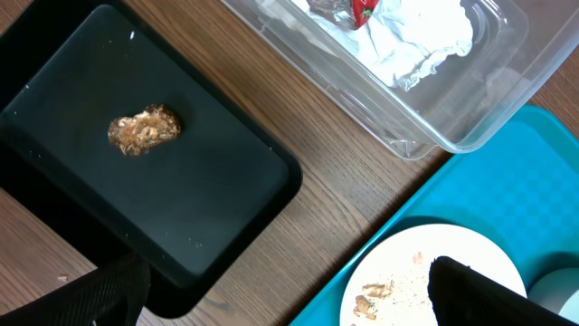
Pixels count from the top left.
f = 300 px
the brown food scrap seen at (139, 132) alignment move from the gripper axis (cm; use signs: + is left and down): (+14.0, +2.2)
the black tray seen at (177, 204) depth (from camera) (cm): 29.6
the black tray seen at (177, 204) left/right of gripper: left
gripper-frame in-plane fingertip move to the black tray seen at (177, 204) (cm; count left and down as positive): (+11.4, +9.5)
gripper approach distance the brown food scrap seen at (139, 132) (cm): 18.6
